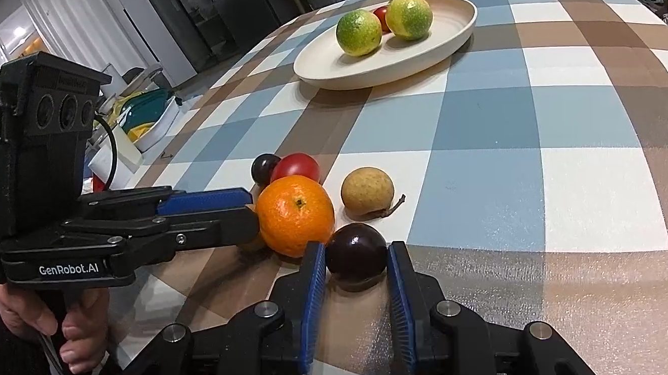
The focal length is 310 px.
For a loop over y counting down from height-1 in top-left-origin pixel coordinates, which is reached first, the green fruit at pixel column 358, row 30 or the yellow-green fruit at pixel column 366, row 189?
The yellow-green fruit.

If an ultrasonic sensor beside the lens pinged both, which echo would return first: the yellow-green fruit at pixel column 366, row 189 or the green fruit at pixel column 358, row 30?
The yellow-green fruit.

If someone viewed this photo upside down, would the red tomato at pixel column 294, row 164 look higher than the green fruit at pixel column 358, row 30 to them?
Yes.

